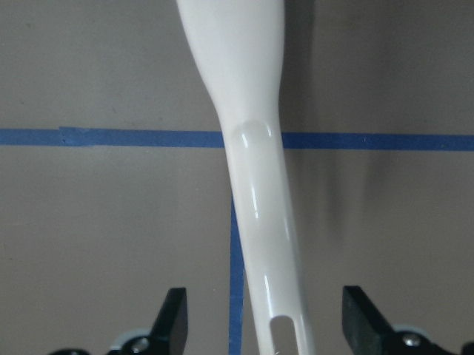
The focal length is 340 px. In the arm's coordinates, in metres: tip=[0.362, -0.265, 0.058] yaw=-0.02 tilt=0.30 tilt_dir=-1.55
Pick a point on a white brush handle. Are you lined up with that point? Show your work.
White brush handle: pixel (234, 36)
Where the gripper would land: (264, 303)
Gap right in the image ≈ -0.011 m
Gap up in the image ≈ 0.116 m
Image right, in the arm's axes = (cos(yaw), sin(yaw)) = (cos(-0.02), sin(-0.02)) = (1.000, -0.020)
Image up, in the arm's axes = (-sin(yaw), cos(yaw)) = (0.020, 1.000)
Move = gap right × image right + gap up × image up = -0.011 × (1.000, -0.020) + 0.116 × (0.020, 1.000) = (-0.009, 0.116) m
Goal = tip + move = (0.362, -0.265) + (-0.009, 0.116) = (0.353, -0.149) m
Length of the move = √((-0.009)² + 0.116²) = 0.116 m
Lined up (within 0.02 m)? 0.116 ≥ 0.02, so no
